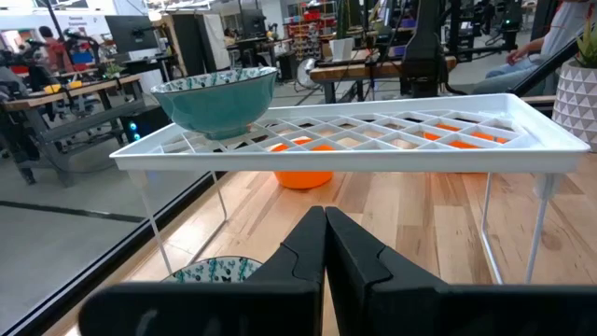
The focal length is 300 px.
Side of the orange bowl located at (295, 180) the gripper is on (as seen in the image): right
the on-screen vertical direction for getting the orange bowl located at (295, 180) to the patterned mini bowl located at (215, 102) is up
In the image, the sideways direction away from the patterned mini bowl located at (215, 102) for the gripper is right.
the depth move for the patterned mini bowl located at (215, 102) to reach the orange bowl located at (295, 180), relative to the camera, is farther
